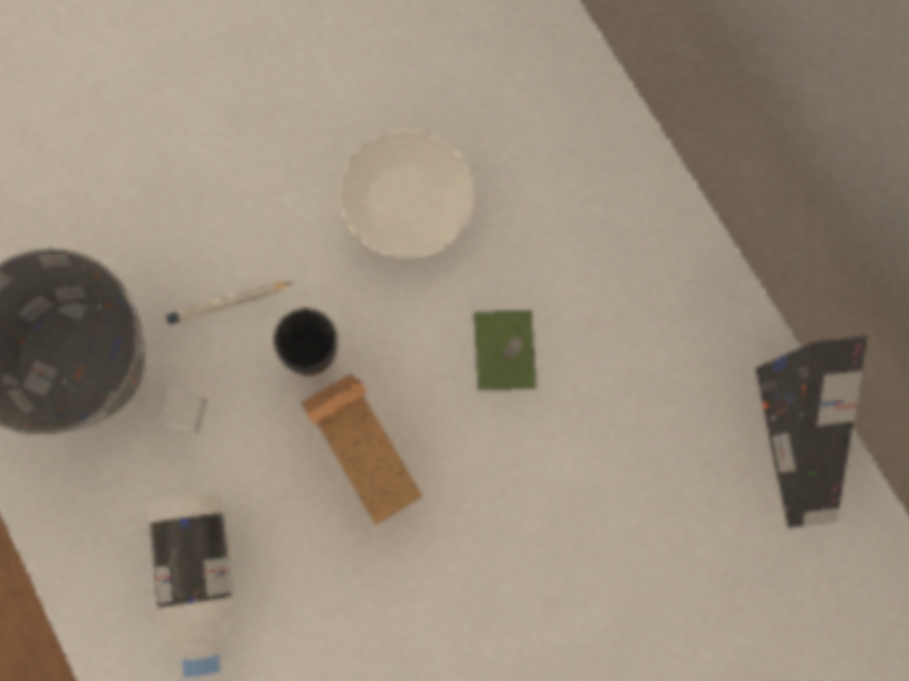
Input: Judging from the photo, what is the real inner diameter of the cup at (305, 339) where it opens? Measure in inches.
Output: 1.8
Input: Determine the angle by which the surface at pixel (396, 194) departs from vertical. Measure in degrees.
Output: 90
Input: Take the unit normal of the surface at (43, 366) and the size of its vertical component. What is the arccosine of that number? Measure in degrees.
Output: 0
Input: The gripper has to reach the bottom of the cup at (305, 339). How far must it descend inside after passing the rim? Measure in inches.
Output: 2.9
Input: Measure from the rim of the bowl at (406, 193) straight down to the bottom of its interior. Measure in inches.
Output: 0.9
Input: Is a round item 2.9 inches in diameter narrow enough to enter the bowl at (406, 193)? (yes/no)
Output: Yes.
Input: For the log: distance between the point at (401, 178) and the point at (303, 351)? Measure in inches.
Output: 7.0
